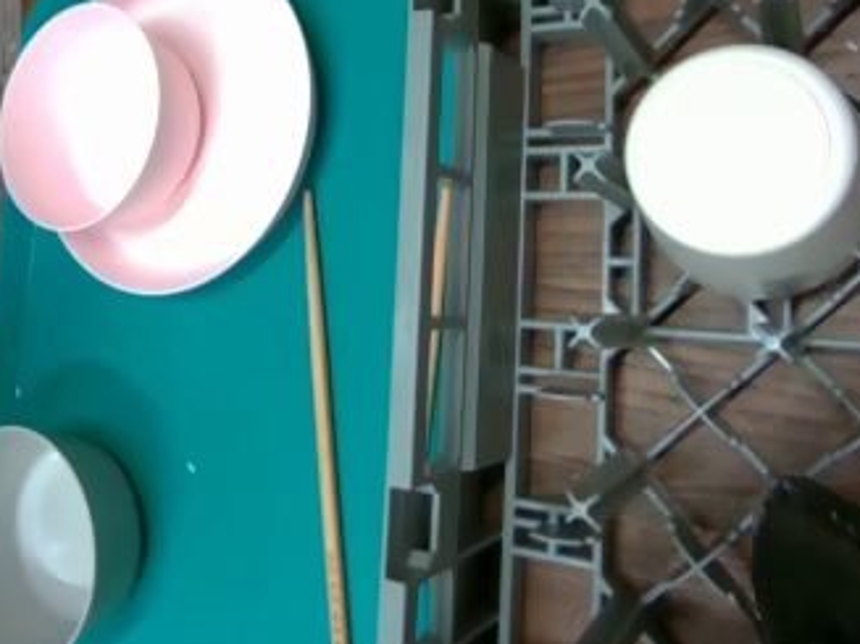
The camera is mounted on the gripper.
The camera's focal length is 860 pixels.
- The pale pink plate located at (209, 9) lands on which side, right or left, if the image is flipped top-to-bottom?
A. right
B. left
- B
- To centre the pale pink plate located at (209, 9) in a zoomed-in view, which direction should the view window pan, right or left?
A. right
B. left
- B
